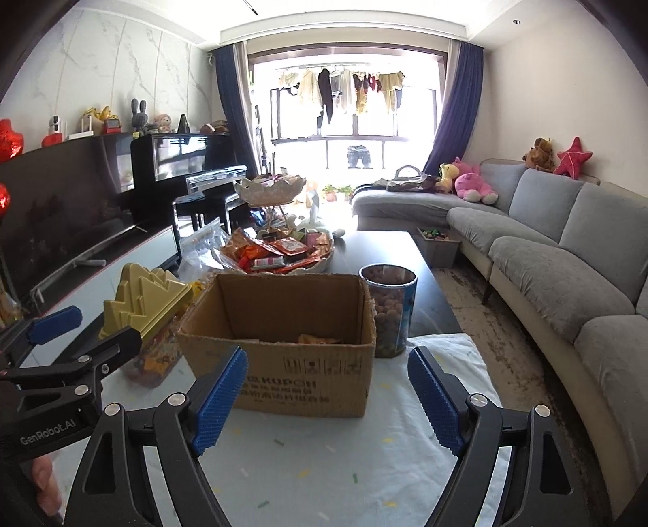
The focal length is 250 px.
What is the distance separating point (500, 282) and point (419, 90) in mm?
3168

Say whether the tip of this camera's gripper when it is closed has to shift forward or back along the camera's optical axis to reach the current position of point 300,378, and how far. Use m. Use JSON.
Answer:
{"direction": "forward", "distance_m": 0.134}

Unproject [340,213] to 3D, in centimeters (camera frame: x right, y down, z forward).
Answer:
(17.6, -87.4, 326.2)

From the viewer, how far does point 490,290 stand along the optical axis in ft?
3.864

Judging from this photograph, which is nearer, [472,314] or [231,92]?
[472,314]

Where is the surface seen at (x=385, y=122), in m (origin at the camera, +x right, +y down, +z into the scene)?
(0.924, -2.512, 3.356)

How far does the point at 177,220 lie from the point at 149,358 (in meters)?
1.539

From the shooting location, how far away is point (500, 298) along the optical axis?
1.237 m

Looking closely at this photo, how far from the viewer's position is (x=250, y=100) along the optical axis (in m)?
2.148

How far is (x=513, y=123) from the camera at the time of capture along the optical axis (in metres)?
1.578

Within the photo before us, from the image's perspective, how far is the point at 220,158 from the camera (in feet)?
7.577

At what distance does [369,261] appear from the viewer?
78.6cm

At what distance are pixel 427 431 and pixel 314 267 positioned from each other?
370mm

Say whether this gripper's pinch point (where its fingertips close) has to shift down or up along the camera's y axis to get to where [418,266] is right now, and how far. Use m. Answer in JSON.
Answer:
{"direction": "up", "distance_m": 0.075}

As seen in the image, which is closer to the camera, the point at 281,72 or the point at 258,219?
the point at 258,219

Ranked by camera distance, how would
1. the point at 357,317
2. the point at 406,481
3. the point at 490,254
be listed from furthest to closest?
the point at 490,254, the point at 357,317, the point at 406,481

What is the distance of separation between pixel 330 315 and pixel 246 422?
0.210 meters

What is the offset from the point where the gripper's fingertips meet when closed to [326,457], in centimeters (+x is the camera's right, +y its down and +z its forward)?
(-0.2, 18.7, 12.6)

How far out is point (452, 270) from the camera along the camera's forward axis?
5.214 ft

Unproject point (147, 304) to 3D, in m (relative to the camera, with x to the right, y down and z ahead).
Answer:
(-0.306, 0.043, 0.344)

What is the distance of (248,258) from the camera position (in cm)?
56.8

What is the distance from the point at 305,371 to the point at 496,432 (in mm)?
222

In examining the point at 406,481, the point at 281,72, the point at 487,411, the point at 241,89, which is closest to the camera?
the point at 487,411

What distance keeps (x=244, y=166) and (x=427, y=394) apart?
8.900 feet

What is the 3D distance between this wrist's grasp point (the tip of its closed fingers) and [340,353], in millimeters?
118

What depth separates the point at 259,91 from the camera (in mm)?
2758
